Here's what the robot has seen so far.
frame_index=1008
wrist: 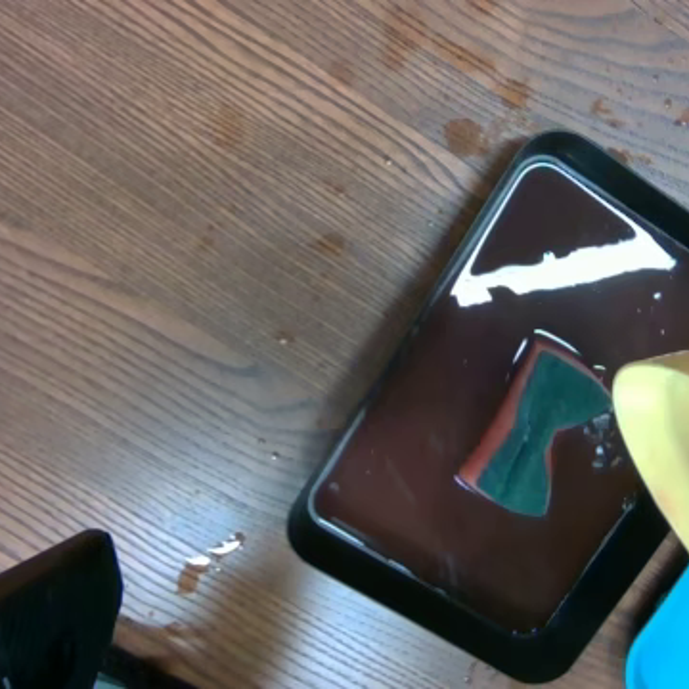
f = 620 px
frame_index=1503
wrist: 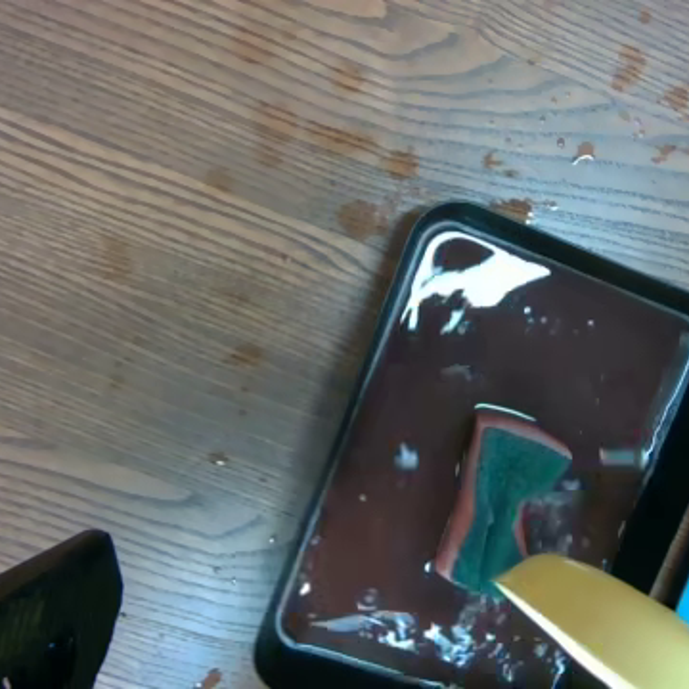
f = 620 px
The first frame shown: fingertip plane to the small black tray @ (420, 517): 22.2cm.
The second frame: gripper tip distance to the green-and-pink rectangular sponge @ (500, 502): 24.4cm.
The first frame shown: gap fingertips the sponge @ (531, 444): 28.5cm.
